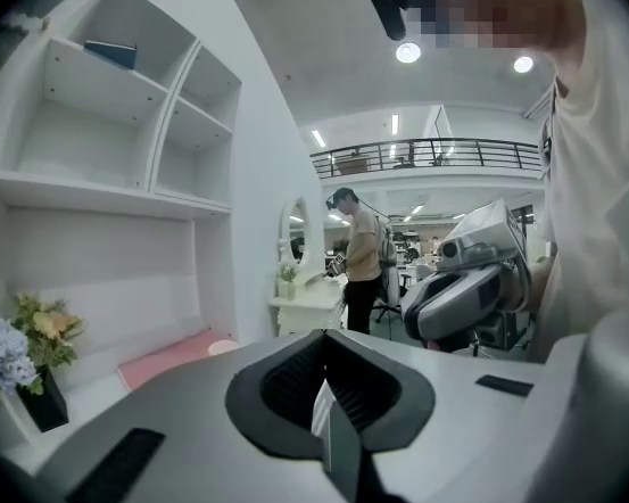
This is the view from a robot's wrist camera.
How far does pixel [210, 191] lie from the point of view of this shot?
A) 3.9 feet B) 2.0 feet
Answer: B
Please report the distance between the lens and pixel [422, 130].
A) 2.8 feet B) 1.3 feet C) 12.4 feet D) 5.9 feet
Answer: C
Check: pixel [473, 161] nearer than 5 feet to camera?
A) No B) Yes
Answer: A
